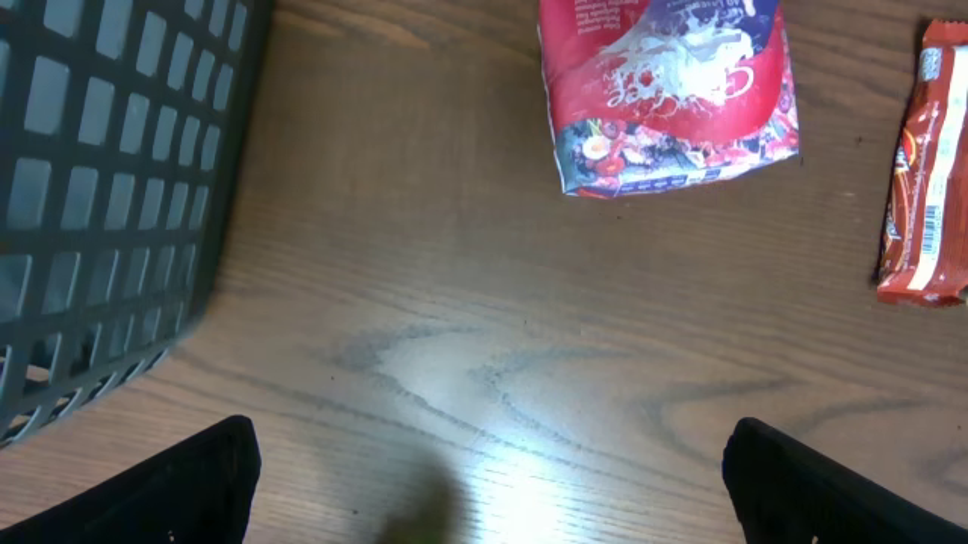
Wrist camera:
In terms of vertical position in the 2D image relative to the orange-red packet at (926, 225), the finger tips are further down.
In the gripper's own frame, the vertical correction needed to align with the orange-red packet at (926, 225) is 3.7 centimeters down.
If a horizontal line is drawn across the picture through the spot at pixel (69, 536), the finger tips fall above it.
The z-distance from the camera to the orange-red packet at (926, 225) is 30.9 centimeters.
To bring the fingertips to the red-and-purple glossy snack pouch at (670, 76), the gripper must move 9.9 centimeters right, 5.2 centimeters up and 21.2 centimeters forward.
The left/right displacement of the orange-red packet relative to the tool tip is 27.9 centimeters right.
